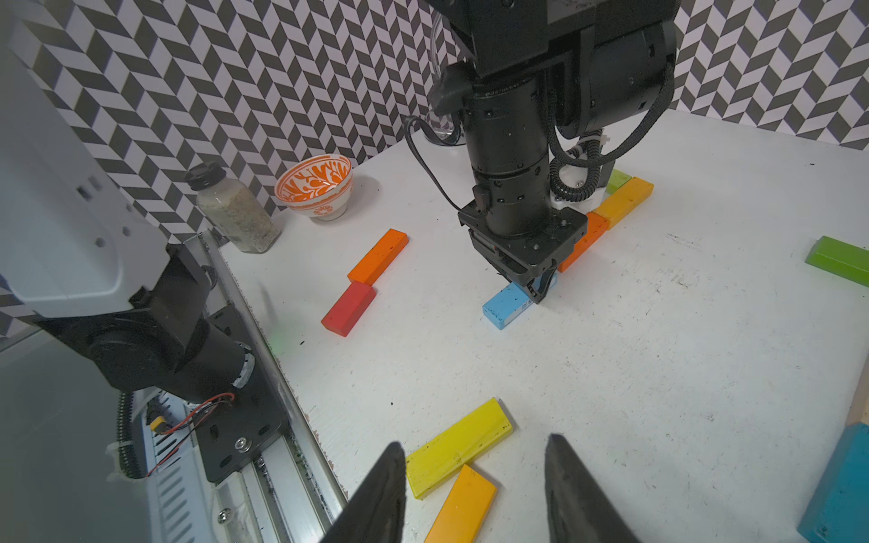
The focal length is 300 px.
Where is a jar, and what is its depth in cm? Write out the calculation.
Pixel: (227, 202)
Edge pixels: (212, 223), (249, 190)
Size in the image = sqrt((249 - 212)^2 + (223 - 190)^2) = 50 px
Actual size: about 6.3 cm
Distance from the camera = focal length * actual size / size in the image = 300 * 6.3 / 50 = 37.8 cm
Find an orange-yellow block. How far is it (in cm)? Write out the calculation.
Pixel: (384, 251)
Edge pixels: (358, 281), (402, 232)
Size in the image = sqrt((402 - 358)^2 + (281 - 232)^2) = 66 px
Actual size: about 8.5 cm
Distance from the camera = focal length * actual size / size in the image = 300 * 8.5 / 66 = 38.6 cm
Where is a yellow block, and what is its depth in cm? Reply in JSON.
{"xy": [478, 432], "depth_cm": 24.6}
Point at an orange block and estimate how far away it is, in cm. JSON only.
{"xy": [599, 225], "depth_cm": 37.1}
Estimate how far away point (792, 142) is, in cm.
43.8
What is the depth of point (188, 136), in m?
0.450
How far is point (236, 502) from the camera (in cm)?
24.8
